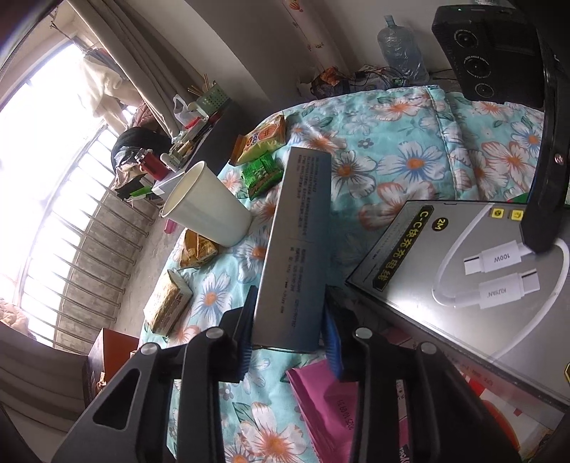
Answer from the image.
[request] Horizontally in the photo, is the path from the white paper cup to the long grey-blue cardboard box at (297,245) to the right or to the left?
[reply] right
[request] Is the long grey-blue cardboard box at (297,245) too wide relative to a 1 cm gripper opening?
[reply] yes
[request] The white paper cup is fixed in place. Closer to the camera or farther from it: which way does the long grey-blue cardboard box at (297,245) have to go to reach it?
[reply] farther
